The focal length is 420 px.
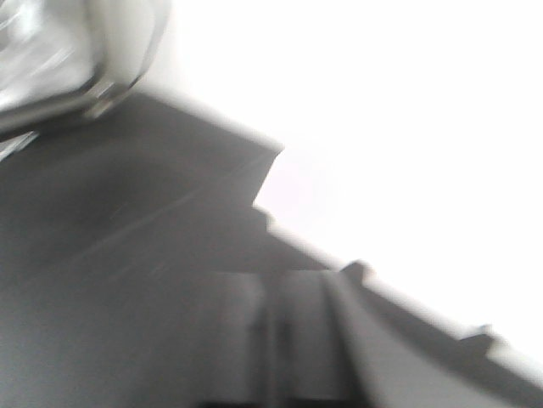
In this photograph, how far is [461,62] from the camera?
55.0cm

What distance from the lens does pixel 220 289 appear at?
0.103 metres

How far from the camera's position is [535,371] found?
395mm

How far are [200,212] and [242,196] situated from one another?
80 mm

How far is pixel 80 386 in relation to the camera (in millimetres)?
404

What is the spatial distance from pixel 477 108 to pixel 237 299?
55.5cm

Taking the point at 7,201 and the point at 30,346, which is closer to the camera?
the point at 30,346

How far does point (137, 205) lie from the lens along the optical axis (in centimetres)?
65.8

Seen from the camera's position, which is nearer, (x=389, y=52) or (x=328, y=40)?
(x=389, y=52)

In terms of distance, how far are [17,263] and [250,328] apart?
1.796ft

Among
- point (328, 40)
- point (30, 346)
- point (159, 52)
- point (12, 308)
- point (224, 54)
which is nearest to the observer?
point (30, 346)

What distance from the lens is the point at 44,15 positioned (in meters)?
0.764

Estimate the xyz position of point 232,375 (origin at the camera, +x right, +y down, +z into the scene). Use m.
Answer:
(-0.007, 0.033, 0.075)

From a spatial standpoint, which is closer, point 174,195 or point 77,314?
point 77,314

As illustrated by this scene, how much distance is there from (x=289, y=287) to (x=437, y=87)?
0.556 m

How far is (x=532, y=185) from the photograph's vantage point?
54.7cm

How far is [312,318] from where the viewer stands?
0.092 meters

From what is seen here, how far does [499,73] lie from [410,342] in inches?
13.69

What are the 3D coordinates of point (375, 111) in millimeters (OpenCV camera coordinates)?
(164, -126, 661)

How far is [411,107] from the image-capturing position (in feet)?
2.031

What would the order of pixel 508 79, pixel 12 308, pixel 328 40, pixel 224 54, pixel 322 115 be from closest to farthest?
pixel 12 308
pixel 508 79
pixel 328 40
pixel 322 115
pixel 224 54

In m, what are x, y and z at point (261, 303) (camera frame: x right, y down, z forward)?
(-0.002, 0.026, 0.098)

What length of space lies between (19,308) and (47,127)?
478 millimetres
